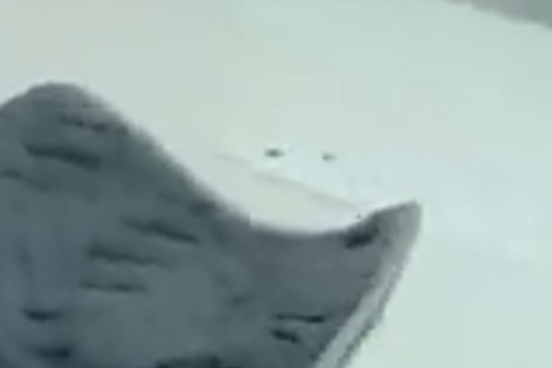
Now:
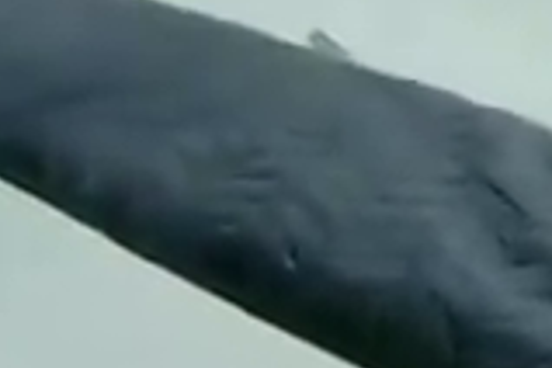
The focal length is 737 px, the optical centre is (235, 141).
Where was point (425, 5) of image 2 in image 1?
[462, 191]
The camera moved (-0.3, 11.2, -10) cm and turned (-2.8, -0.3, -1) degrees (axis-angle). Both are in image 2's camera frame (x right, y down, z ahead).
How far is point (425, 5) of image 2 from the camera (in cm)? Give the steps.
In image 1: (462, 191)
Lens distortion: too large to triangulate
Depth by eye ~ 52.7 cm
